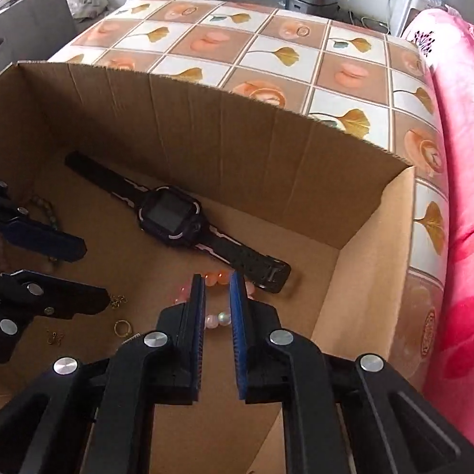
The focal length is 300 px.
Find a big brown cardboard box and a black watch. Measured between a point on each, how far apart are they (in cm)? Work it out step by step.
Big brown cardboard box: at (312, 196), depth ≈ 17.9 cm
Black watch: at (171, 215), depth ≈ 22.0 cm
Offset across the image ≈ 9.5 cm
Depth offset = 22.0 − 17.9 = 4.1 cm
Distance = √(offset across the image² + depth offset²) = √(9.5² + 4.1²) = 10.3 cm
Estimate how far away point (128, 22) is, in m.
0.42
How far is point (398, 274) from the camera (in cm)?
9.6
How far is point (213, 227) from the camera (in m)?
0.22
